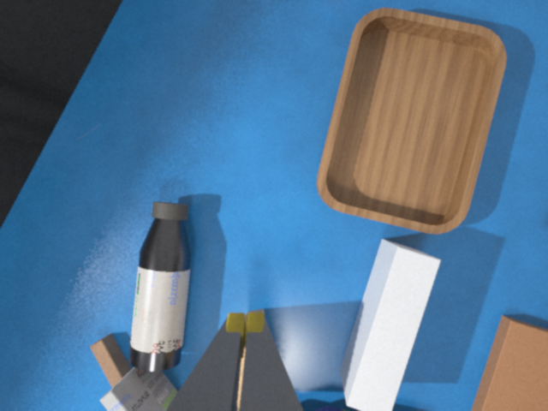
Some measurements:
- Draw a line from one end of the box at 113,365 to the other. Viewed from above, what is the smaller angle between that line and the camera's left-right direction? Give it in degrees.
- 60 deg
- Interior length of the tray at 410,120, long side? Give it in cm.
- 16 centimeters
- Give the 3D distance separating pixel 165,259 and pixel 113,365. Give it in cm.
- 12 centimeters
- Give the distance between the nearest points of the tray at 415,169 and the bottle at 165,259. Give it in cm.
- 11 centimeters
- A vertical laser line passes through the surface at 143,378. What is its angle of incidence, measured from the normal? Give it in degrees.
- 90 deg
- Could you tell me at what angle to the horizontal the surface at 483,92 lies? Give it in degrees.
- 90 deg
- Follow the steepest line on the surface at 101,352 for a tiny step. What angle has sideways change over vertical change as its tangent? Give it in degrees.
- 89 deg
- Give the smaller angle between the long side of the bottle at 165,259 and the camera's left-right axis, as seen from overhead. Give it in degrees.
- 84 deg
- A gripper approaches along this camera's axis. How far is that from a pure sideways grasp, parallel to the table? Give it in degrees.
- 85 deg
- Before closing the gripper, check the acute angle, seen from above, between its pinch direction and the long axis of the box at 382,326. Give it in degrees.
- 73 deg
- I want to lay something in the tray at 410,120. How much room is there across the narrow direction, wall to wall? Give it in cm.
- 11 centimeters
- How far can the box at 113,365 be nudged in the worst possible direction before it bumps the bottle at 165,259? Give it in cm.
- 2 centimeters
